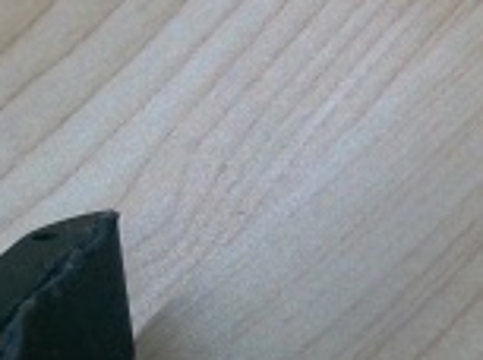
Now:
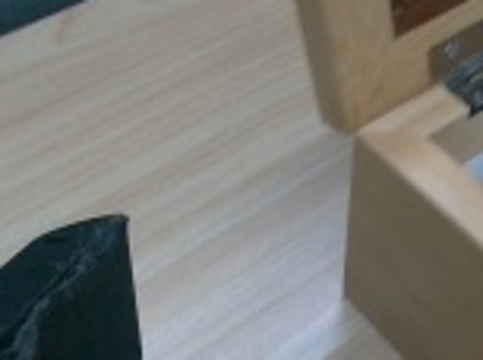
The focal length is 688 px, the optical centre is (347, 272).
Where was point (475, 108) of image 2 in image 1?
out of view
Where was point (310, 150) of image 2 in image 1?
out of view
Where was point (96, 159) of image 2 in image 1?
out of view
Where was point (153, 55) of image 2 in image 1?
out of view
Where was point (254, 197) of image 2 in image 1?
out of view
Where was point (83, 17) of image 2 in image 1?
out of view
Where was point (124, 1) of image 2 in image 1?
out of view
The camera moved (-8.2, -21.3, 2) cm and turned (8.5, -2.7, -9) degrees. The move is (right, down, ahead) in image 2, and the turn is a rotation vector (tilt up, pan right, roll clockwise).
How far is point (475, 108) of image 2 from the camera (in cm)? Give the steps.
In image 1: out of view, so can't triangulate
Estimated depth ≈ 17.3 cm
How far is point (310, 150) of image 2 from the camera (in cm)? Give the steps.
In image 1: out of view, so can't triangulate
Estimated depth ≈ 25.9 cm
